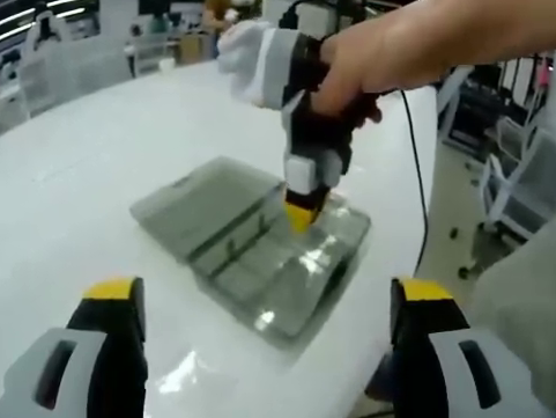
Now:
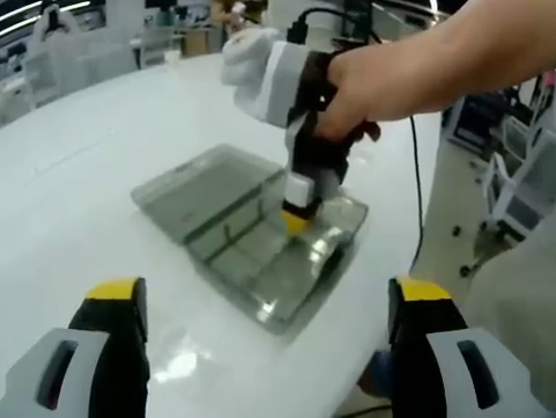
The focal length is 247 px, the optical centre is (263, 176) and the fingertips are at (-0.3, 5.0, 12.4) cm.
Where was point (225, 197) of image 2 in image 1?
[226, 213]
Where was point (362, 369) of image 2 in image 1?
[369, 379]
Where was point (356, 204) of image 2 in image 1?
[358, 214]
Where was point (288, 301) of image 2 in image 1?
[294, 316]
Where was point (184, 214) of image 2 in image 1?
[184, 230]
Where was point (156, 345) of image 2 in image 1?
[165, 362]
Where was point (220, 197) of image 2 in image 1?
[220, 212]
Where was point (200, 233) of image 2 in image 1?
[203, 251]
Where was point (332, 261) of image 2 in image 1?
[336, 275]
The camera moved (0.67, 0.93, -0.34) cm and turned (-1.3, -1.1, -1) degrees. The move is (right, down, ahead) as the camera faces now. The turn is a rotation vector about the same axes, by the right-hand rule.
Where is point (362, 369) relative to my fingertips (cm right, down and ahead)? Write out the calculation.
Match in image 1: (369, 379)
Lens distortion: too large to triangulate
Depth ≈ 15.3 cm
Right of the camera ≈ 8.6 cm
Down from the camera ≈ 16.9 cm
From the fingertips = (right, down, depth) − fingertips = (8.6, 16.9, 15.3) − (-0.3, 5.0, 12.4) = (8.9, 11.9, 2.9) cm
Would closing now pinch that exact spot? no
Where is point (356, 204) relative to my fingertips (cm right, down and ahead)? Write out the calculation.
Match in image 1: (358, 214)
Lens distortion: small
With the camera's turn undone = (358, 214) rotated by (1.3, 1.1, 1) degrees = (363, 210)
Shift in x = 363 − 356 = 7 px, too small to triangulate
Depth ≈ 25.9 cm
Right of the camera ≈ 10.3 cm
Down from the camera ≈ 3.1 cm
From the fingertips = (right, down, depth) − fingertips = (10.3, 3.1, 25.9) − (-0.3, 5.0, 12.4) = (10.6, -1.9, 13.5) cm
Would closing now pinch that exact spot? no
